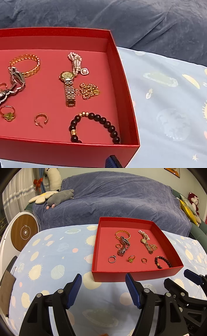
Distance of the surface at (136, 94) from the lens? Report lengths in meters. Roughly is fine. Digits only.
0.28
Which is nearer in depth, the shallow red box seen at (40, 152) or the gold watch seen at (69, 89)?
shallow red box
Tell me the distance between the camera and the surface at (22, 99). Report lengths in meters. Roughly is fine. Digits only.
0.23
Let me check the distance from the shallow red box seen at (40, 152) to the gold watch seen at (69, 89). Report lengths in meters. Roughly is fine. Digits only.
0.12
